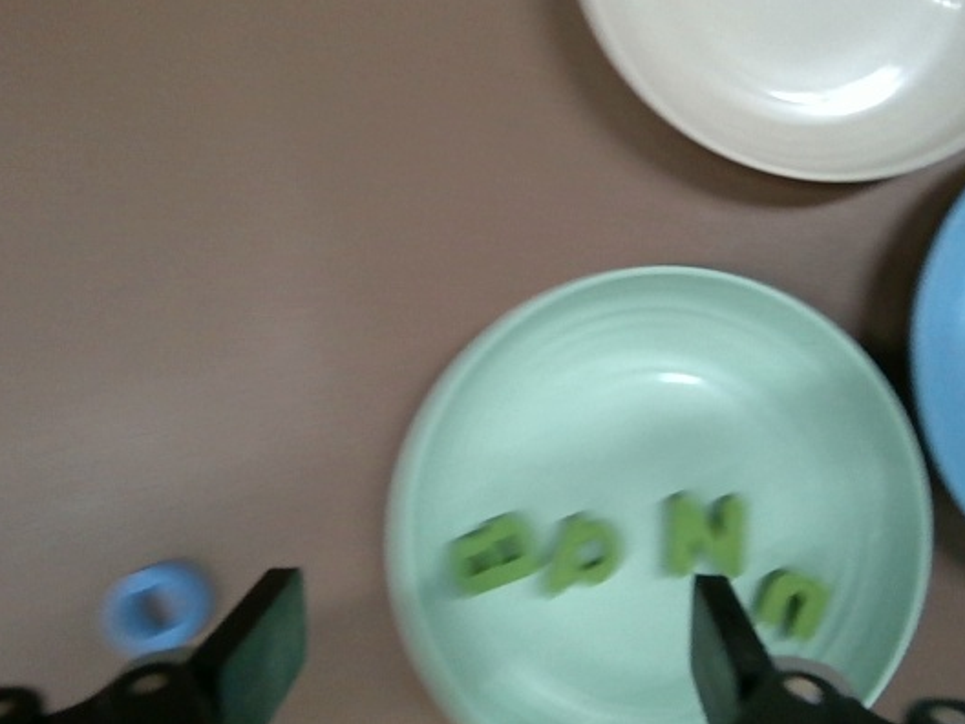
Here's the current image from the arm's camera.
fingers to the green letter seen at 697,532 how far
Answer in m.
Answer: 0.13
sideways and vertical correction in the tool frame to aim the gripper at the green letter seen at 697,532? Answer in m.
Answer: right 0.07, then down 0.02
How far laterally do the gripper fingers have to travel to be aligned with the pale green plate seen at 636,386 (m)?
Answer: right 0.05
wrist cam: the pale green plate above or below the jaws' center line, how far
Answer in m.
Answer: up 0.04
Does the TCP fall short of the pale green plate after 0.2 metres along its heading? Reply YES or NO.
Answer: NO.
